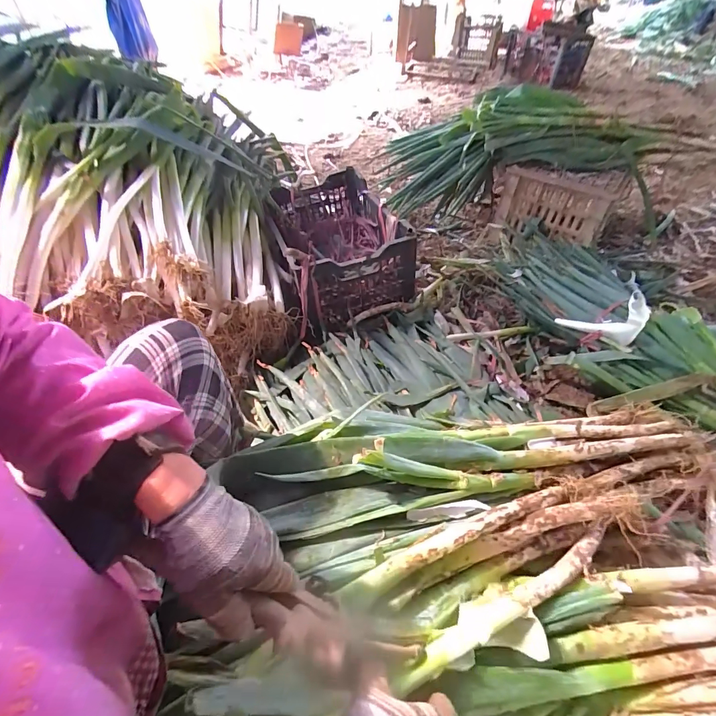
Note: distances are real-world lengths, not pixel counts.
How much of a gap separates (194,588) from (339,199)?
125.1cm

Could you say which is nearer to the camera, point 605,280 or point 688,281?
point 605,280

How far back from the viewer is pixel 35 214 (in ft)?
2.67

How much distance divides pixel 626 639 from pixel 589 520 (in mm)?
142

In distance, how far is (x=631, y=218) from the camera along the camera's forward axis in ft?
4.83

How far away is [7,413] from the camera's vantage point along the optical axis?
292mm

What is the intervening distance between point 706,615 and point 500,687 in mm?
308

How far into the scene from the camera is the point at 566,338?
104.3cm

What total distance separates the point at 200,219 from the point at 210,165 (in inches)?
6.08

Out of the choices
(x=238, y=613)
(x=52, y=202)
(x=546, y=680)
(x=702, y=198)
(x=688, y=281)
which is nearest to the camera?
(x=238, y=613)

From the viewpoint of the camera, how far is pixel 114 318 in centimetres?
79.6

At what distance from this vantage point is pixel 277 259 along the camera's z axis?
45.28 inches

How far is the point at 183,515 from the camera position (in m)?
0.28

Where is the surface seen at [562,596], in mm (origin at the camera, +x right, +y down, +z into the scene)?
(255, 297, 483)

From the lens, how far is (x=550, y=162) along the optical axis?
3.719ft

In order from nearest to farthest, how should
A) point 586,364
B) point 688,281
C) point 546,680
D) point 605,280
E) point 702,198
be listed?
point 546,680 < point 586,364 < point 605,280 < point 688,281 < point 702,198

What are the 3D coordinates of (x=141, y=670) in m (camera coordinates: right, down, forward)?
(-0.177, 0.256, 0.317)

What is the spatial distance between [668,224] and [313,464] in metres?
1.70

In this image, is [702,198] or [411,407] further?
[702,198]

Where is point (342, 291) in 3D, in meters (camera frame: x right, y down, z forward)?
(-0.041, -0.180, 1.058)

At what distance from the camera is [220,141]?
1010 mm

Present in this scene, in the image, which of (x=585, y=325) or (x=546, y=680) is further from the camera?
(x=585, y=325)

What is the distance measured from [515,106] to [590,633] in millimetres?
1276
